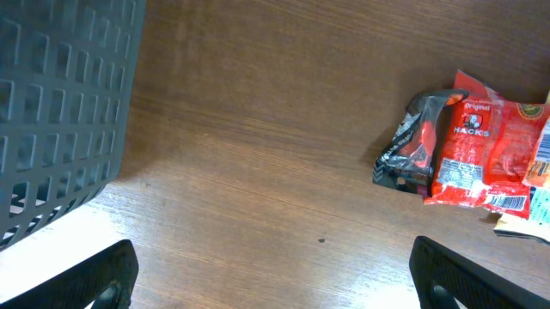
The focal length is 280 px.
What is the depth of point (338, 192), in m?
0.365
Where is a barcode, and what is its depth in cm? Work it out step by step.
Pixel: (507, 202)
Edges: (486, 201), (524, 203)
Size in pixels = √((524 - 486)² + (203 - 201)²) = 38 px
Actual size ≈ 4.1 cm
Depth = focal length × actual size / size in pixels = 280 × 4.1 / 38 = 30.2 cm
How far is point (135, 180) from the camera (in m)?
0.376
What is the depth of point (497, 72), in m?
0.342
